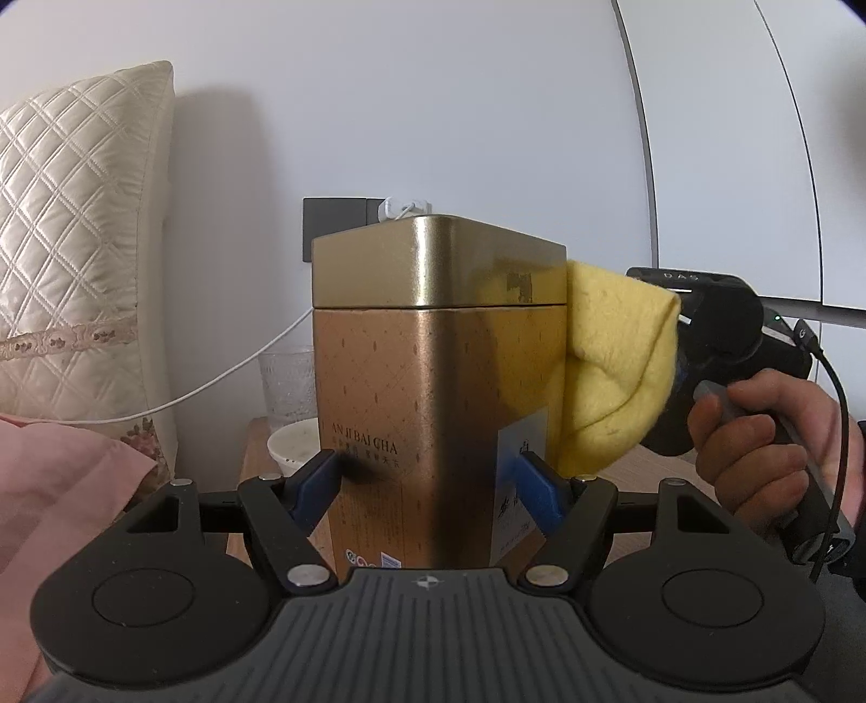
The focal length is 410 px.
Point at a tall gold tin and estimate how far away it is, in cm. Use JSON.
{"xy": [440, 316], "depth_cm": 10.6}
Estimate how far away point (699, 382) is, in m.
0.169
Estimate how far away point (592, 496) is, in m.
0.091
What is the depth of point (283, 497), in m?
0.101
